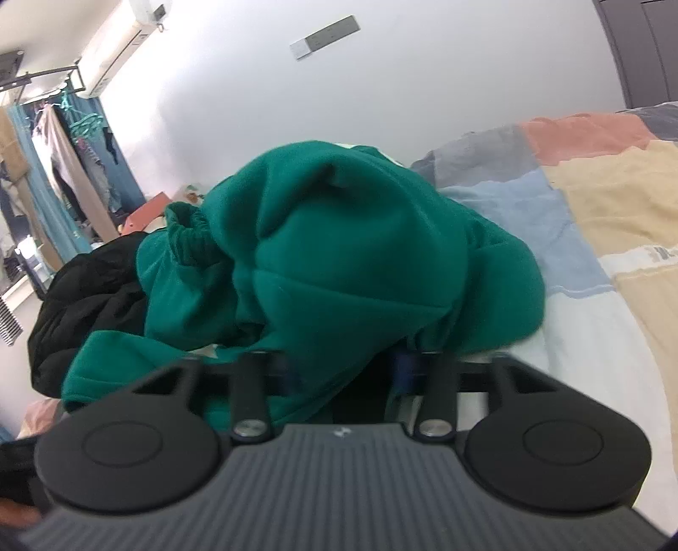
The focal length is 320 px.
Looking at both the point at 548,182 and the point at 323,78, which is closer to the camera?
the point at 548,182

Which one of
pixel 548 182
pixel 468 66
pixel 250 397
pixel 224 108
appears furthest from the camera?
pixel 224 108

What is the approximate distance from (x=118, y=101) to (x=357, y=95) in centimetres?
169.8

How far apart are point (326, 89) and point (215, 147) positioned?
2.499ft

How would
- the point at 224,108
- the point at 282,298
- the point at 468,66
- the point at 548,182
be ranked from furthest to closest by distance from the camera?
the point at 224,108
the point at 468,66
the point at 548,182
the point at 282,298

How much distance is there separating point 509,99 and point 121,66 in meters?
2.445

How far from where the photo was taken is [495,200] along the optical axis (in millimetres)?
333

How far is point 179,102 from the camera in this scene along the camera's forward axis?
1.571m

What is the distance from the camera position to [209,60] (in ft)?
4.674

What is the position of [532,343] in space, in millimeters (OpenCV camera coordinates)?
(118, 48, 167)

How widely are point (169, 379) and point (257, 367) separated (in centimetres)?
2.7

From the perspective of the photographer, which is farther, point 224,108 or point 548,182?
point 224,108

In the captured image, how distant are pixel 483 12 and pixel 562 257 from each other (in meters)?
1.651

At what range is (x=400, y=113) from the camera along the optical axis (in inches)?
58.15

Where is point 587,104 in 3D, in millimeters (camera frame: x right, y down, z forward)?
(1355, -899, 1174)

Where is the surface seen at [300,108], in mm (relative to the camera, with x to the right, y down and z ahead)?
(-237, -857, 1544)

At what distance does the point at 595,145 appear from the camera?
314mm

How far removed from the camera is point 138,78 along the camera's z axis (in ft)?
4.860

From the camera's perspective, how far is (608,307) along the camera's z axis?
15.2 centimetres

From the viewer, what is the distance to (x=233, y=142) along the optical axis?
1680 millimetres

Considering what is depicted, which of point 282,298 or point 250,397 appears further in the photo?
point 282,298

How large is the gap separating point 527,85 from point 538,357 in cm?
169.6

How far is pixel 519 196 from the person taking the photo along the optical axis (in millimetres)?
317
